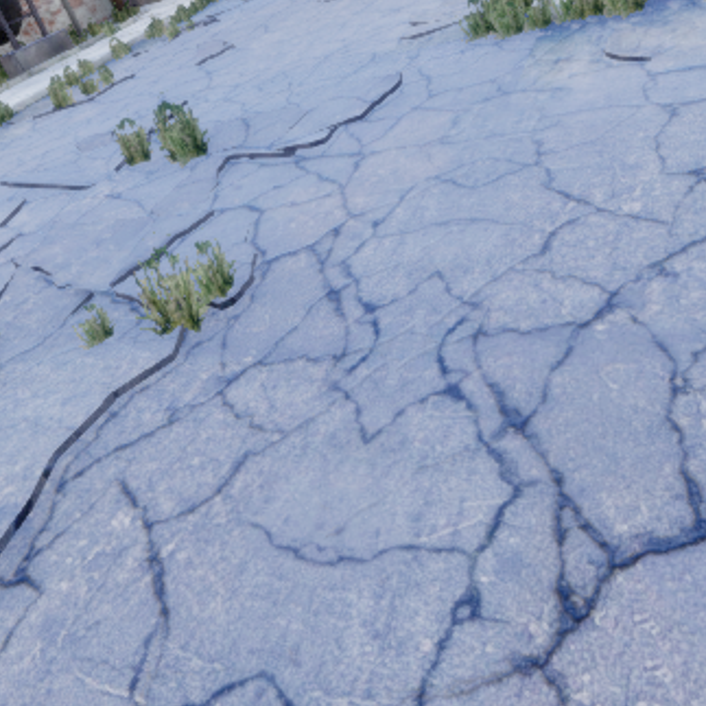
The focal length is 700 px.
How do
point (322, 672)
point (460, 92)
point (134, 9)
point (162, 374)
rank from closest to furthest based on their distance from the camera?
point (322, 672) < point (162, 374) < point (460, 92) < point (134, 9)

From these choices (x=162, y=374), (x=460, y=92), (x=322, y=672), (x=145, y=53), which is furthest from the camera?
(x=145, y=53)

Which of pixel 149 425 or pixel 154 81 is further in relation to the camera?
pixel 154 81

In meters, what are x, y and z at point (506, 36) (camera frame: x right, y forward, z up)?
(1.37, 5.92, 2.85)

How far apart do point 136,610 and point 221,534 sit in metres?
0.34

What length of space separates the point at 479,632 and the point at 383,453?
715 millimetres

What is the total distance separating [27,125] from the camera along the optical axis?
32.4 feet

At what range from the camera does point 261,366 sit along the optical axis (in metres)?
3.18

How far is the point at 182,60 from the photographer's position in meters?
10.3

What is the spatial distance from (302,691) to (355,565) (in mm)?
367

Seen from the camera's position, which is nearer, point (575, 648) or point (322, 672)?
point (575, 648)

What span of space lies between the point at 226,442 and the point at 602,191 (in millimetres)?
2157

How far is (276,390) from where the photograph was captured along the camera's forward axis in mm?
3007

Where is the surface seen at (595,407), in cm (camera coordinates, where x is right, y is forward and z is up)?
(79, 240, -16)

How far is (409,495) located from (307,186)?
2.81m

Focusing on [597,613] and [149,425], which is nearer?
[597,613]

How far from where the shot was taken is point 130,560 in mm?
2531

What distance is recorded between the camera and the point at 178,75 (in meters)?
9.37

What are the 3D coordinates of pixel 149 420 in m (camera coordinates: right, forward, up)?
(-0.89, 3.12, -0.27)

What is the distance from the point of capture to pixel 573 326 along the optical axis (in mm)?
2735

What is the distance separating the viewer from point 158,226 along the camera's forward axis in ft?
15.8

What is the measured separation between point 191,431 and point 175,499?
0.35 metres

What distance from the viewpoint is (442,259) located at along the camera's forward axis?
3.40 m
